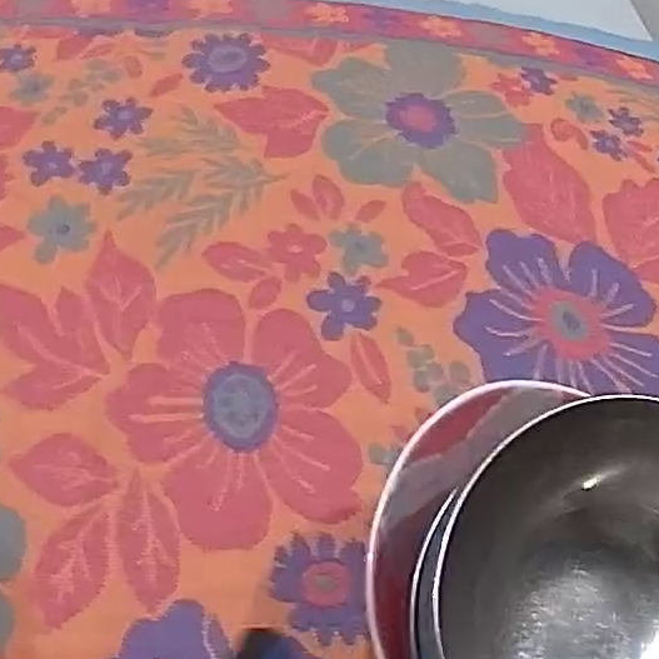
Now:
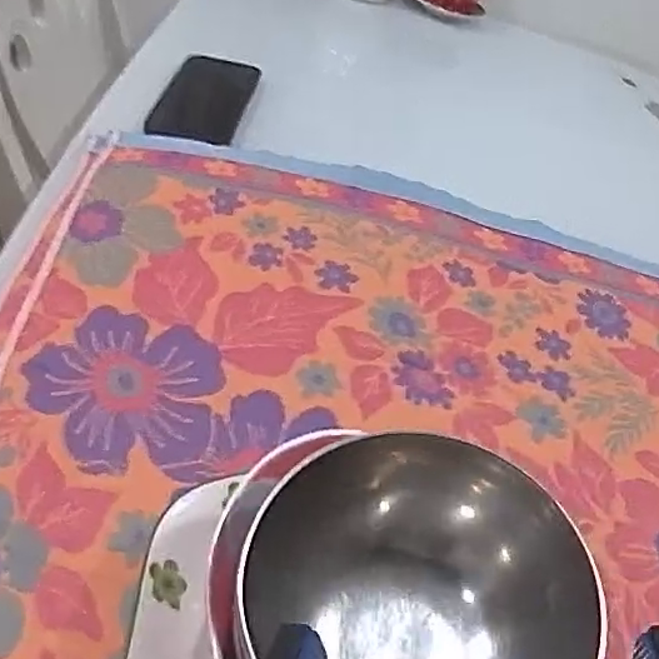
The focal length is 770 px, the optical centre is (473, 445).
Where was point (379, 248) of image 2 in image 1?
out of view
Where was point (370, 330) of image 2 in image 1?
out of view
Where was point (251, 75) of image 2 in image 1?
out of view
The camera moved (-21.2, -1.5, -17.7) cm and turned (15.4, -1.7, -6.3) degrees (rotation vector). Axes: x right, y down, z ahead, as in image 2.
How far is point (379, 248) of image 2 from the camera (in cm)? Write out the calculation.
Match in image 1: out of view, so can't triangulate
Depth ≈ 54.8 cm
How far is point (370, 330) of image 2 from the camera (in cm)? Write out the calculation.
Match in image 1: out of view, so can't triangulate
Depth ≈ 48.9 cm
